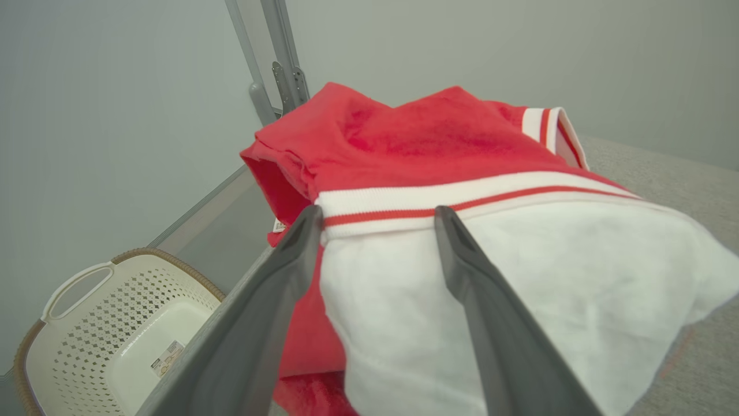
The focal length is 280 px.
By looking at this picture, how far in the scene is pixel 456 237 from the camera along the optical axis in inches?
3.54

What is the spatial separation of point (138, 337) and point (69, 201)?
0.246 meters

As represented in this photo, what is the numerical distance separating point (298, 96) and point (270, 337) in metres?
0.682

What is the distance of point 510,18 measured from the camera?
411 mm

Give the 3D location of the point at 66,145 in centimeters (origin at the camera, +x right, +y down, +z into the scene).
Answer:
(-44.1, -8.0, 38.4)

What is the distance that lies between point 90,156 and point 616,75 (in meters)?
0.813

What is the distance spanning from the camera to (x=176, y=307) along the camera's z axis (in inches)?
19.28

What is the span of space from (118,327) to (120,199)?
0.213 meters

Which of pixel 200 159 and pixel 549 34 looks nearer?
pixel 549 34

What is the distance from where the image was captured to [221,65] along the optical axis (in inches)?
21.56

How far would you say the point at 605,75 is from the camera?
41.5 centimetres

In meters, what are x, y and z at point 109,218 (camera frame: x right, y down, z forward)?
(-0.447, 0.031, 0.467)

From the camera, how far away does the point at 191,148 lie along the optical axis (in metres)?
0.552

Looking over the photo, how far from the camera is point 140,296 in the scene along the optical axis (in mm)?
454

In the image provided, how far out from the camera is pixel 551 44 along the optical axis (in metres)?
0.414

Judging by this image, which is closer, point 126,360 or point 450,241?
point 450,241

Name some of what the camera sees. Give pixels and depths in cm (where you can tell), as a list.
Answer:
- basket [87,311]: 39.8 cm
- garment [439,138]

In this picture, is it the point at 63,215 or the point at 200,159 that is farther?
the point at 200,159
